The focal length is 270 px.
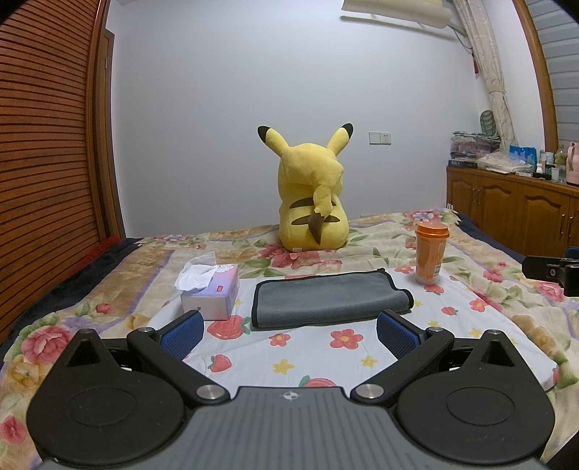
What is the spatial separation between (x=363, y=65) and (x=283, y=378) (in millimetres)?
2037

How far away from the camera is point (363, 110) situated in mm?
1695

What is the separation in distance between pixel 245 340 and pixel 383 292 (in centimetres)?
28.9

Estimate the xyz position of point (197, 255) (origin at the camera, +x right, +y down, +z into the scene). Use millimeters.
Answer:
(-335, 15, 909)

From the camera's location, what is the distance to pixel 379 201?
1.92 m

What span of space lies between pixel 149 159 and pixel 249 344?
1.80 metres

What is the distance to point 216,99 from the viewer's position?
1.60 metres

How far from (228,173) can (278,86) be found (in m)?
0.71

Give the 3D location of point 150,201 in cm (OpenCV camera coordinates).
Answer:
(-106.6, -36.9, 179.0)

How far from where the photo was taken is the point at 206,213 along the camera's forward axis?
1.85m

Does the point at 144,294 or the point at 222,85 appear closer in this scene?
the point at 144,294

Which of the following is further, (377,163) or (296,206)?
(377,163)

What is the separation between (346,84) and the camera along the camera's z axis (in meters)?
1.63

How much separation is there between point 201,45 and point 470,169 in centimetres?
213.3

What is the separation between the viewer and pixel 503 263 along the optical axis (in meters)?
0.67

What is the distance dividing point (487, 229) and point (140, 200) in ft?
8.18

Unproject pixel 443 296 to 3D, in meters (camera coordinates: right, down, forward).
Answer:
(0.327, 0.099, 0.515)

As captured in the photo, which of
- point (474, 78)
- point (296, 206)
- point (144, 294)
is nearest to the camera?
point (144, 294)

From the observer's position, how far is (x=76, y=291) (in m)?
0.54

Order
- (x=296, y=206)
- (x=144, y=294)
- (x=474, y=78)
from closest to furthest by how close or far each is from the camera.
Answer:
1. (x=144, y=294)
2. (x=296, y=206)
3. (x=474, y=78)

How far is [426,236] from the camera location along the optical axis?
21.23 inches

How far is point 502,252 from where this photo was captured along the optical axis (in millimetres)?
735

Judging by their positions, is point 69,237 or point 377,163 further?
point 377,163
